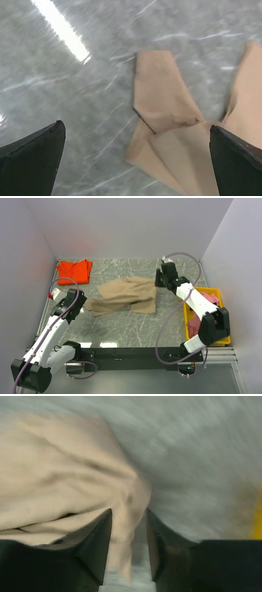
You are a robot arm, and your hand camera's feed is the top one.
Based on this photo, what's the distance between the surface at (189, 87) and the surface at (157, 35) (inches)? A rough figure will do. Tell me briefly.
Answer: 3 in
How much distance separates the camera from the surface at (129, 98) (inches)? A rough figure will do. Tell me briefly.
Answer: Approximately 11 in.
What is the depth value of the surface at (145, 39) (inches)? A rough figure will do. Tell me briefly.
Answer: Maybe 11 in.
Could you work out the distance between the surface at (100, 31) and the surface at (145, 39) (inches)? A rough figure will do. Tell me briefly.
Answer: I'd say 2 in.
What's the depth of the surface at (157, 35) in this frame (inches)? A rough figure will do. Tell me briefly.
Answer: That's 12 in.
distance from camera to the surface at (189, 87) (inches)? A rough figure will do. Tell me briefly.
Answer: 12 in.
I'd like to know the distance between the surface at (223, 87) and the surface at (145, 100). (in inches) A rough figure will do. Tell me briefly.
Answer: Roughly 4 in.
